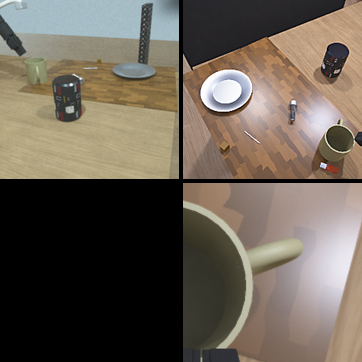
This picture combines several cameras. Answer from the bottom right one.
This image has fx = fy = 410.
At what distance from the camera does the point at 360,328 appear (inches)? 11.1
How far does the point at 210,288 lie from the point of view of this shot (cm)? 25.7
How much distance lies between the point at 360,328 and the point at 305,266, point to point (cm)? 5.4
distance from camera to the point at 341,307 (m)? 0.281
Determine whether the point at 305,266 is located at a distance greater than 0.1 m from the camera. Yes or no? Yes
